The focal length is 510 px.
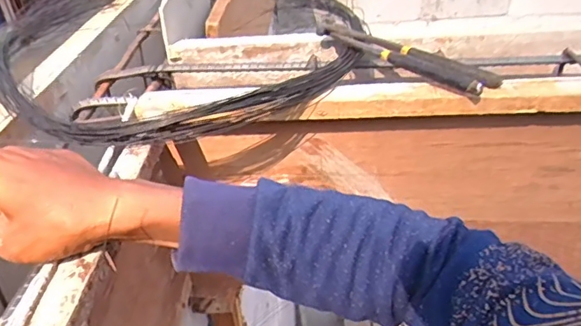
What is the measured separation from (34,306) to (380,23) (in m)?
1.804

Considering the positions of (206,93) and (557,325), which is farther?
(206,93)

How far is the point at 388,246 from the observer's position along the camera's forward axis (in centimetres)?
33.2

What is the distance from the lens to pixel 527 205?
23.70 inches

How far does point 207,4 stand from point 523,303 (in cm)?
61.5

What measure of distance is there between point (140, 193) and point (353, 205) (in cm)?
14.3

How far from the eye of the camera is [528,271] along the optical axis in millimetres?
298

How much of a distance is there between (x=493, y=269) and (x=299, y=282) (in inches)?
4.91

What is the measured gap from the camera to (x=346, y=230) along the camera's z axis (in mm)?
338

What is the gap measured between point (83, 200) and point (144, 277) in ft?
0.646

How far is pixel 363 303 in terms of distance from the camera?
13.56 inches

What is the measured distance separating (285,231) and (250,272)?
39 millimetres

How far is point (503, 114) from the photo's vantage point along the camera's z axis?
0.507 m

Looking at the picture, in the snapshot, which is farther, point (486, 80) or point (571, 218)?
point (571, 218)

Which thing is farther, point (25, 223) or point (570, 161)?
point (570, 161)

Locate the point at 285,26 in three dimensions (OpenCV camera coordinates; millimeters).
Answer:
(-20, -502, 1865)

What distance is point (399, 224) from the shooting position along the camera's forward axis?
1.124ft

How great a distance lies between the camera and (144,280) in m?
0.502

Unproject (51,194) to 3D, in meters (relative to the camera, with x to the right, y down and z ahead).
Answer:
(-0.154, 0.020, 0.326)

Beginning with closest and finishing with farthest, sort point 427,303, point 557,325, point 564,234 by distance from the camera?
1. point 557,325
2. point 427,303
3. point 564,234

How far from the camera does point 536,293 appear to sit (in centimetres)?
28.3

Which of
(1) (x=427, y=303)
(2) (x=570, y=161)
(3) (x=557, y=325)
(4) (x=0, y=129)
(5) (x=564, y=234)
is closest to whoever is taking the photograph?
(3) (x=557, y=325)

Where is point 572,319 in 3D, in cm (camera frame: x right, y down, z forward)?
(14.8, 8.2, 26.6)
